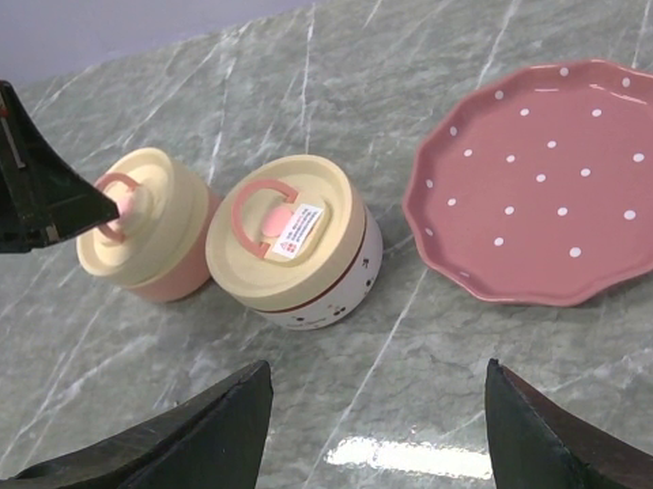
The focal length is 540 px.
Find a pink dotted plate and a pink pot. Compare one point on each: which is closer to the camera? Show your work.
Pink dotted plate: at (559, 177), depth: about 36.5 cm
Pink pot: at (151, 237), depth: about 41.0 cm
Compare the depths: 36.5 < 41.0
Answer: pink dotted plate
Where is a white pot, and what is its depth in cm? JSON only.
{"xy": [301, 245], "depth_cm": 35.1}
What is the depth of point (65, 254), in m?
0.56
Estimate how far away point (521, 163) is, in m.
0.38
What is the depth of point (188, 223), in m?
0.43
